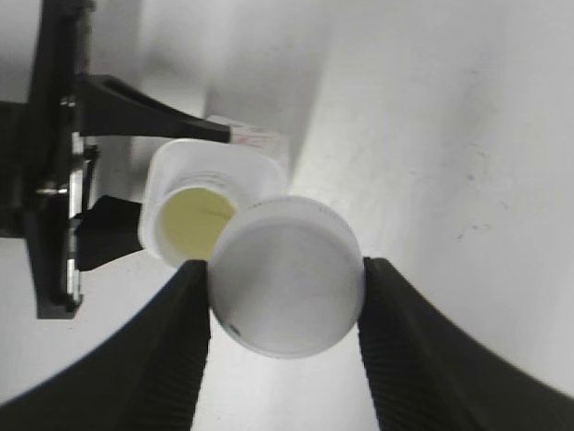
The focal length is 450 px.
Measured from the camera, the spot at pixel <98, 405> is 6 cm away.
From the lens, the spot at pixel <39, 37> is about 19 cm away.
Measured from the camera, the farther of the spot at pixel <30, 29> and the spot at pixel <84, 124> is the spot at pixel <30, 29>.
